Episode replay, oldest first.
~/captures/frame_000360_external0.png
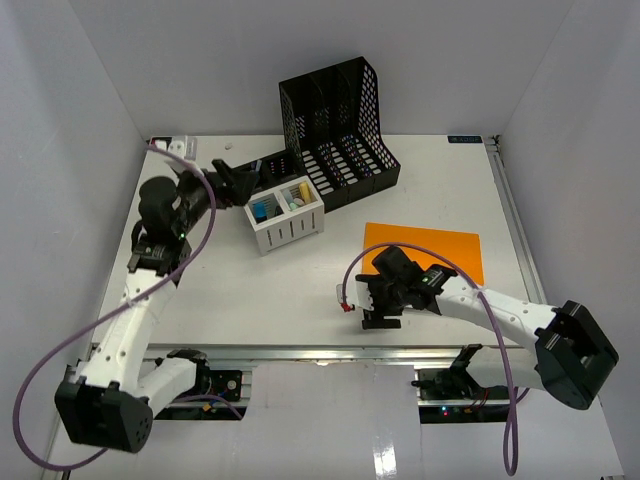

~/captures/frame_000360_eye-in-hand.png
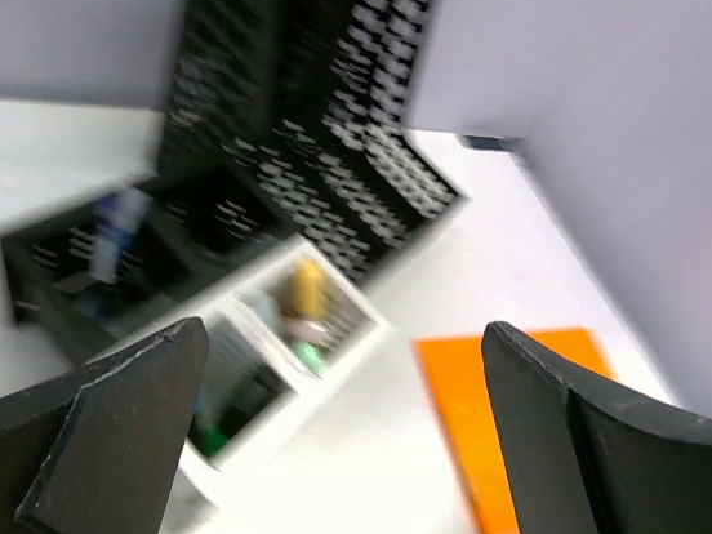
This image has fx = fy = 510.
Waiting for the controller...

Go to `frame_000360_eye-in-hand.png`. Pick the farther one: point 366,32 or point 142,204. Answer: Point 366,32.
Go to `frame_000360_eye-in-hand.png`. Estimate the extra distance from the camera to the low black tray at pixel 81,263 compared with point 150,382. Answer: 9.9 in.
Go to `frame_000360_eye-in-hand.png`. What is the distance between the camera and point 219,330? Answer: 14.2 in.
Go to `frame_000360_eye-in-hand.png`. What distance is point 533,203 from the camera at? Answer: 33.7 in.
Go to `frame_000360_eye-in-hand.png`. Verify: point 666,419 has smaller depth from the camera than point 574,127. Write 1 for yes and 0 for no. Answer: 1
